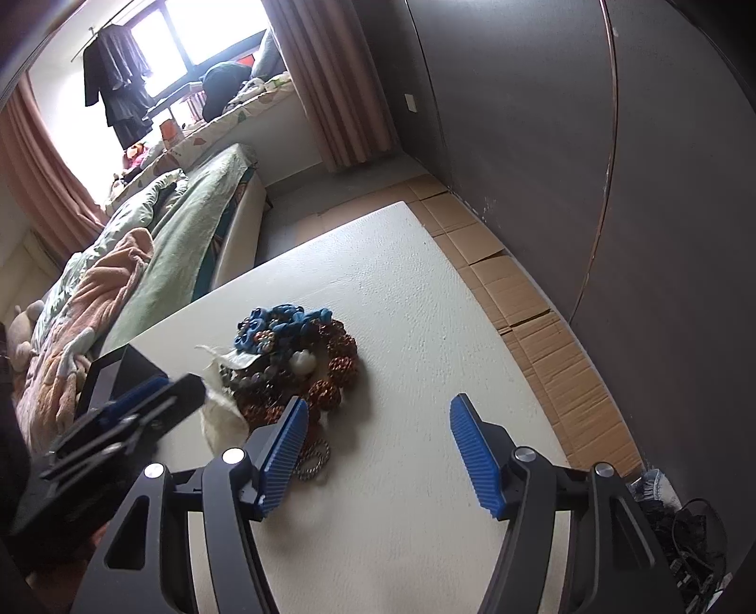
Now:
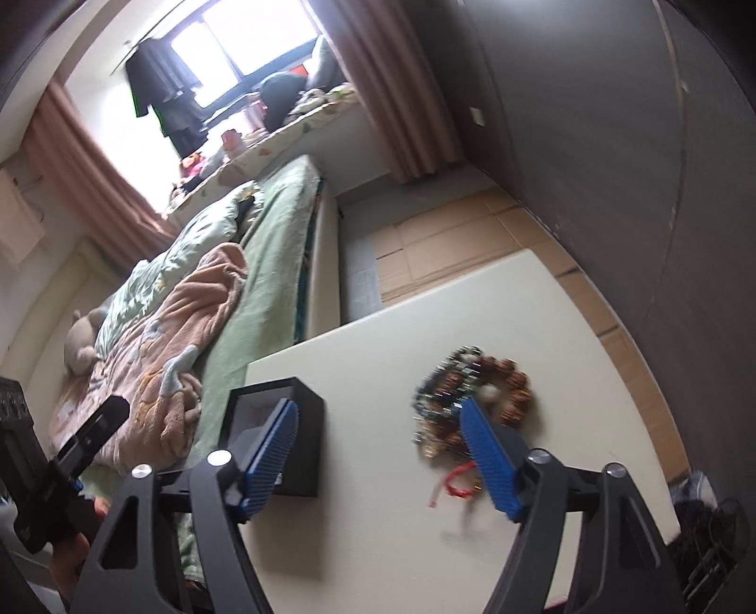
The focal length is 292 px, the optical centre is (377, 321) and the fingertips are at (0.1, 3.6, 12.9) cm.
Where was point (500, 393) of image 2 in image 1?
[317, 362]
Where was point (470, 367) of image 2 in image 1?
[285, 327]
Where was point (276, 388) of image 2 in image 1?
[119, 357]
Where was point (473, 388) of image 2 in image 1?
[285, 353]
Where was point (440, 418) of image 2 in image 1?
[239, 387]
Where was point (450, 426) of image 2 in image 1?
[247, 397]
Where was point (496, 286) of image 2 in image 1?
[359, 239]
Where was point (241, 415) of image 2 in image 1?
[99, 389]
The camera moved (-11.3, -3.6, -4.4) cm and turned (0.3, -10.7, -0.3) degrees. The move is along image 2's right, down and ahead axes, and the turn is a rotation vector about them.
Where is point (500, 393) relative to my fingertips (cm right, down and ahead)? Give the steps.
Same point in image 1: (317, 362)
Lens distortion: too large to triangulate
Depth by eye ≈ 23.4 cm
Right of the camera ≈ 10.8 cm
Down from the camera ≈ 6.3 cm
From the fingertips = (right, down, depth) − fingertips = (10.8, 6.3, 23.4) − (0.1, 3.6, 12.9) = (10.7, 2.7, 10.5) cm
Between the fingers? no
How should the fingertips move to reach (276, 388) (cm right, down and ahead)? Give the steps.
Same point in image 1: (119, 357)
Lens distortion: too large to triangulate
Depth by eye ≈ 30.8 cm
Right of the camera ≈ -11.4 cm
Down from the camera ≈ 7.4 cm
From the fingertips = (right, down, depth) − fingertips = (-11.4, 7.4, 30.8) − (0.1, 3.6, 12.9) = (-11.5, 3.8, 17.9) cm
Between the fingers? no
